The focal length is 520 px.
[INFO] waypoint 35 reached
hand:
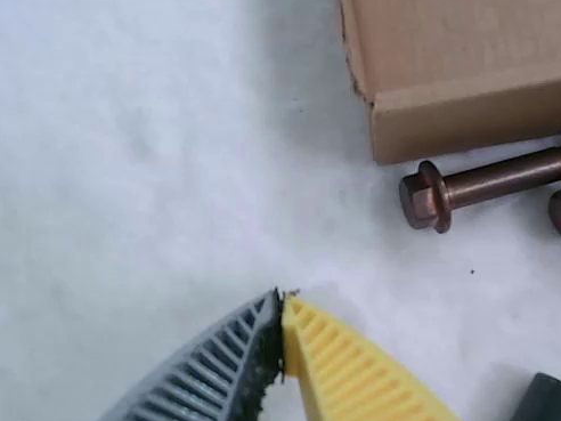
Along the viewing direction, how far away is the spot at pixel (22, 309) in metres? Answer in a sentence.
That's 0.155 m.

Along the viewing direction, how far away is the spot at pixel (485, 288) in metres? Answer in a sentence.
Its depth is about 0.137 m.

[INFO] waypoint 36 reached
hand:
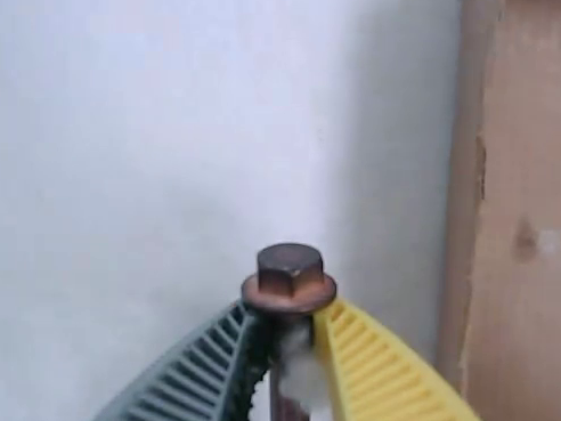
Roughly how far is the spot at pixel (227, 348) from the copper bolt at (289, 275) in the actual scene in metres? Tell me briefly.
About 0.020 m.

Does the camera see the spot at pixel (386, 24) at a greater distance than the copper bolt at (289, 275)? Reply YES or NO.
YES

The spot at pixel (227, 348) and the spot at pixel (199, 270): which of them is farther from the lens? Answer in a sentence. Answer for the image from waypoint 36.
I'd go with the spot at pixel (199, 270).

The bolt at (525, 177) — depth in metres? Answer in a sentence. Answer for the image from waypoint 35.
It's 0.126 m away.

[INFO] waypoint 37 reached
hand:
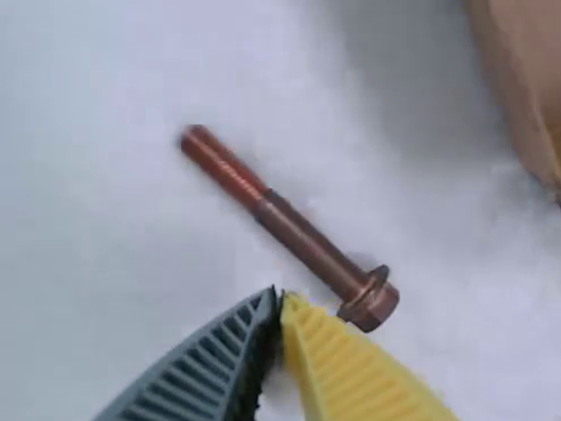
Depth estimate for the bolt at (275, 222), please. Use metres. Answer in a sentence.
I'd say 0.139 m.

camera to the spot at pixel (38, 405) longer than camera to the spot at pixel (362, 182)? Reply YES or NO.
YES

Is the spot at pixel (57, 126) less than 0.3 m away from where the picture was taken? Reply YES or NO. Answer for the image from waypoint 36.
YES

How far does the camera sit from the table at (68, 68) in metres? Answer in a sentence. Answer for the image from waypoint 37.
It's roughly 0.138 m from the lens.

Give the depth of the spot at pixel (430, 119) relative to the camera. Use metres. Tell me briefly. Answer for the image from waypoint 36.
About 0.147 m.

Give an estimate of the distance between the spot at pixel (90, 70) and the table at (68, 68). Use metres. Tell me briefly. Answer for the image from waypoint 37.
Straight line: 0.006 m.

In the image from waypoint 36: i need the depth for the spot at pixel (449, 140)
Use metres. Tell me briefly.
0.147 m or so.

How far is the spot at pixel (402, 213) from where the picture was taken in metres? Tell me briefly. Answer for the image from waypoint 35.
Maybe 0.146 m.

